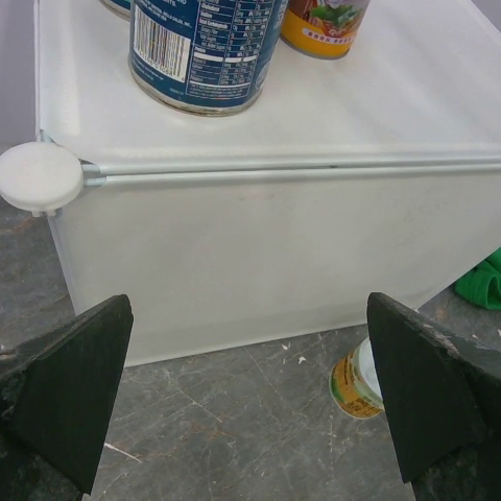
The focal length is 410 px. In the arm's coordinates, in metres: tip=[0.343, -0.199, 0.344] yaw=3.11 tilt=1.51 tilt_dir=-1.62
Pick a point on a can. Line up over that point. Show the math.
Can: pixel (199, 52)
Where the gripper would land: (176, 454)
Error right in the picture ≈ -0.028 m (measured in the arm's xy plane; from this camera angle, the point appears right of the landing spot)
Error up in the picture ≈ 0.129 m
Picture right, in the arm's axes = (cos(yaw), sin(yaw)) = (cos(3.11), sin(3.11)) = (-1.000, 0.032)
Picture up, in the arm's axes = (-sin(yaw), cos(yaw)) = (-0.032, -1.000)
Move = error right * picture right + error up * picture up = -0.028 * (-1.000, 0.032) + 0.129 * (-0.032, -1.000) = (0.024, -0.130) m
Target = tip + move = (0.343, -0.199) + (0.024, -0.130) = (0.367, -0.329) m
Distance to move = sqrt(0.024^2 + (-0.130)^2) = 0.132 m
Already lined up (within 0.02 m)? 0.132 >= 0.02, so no
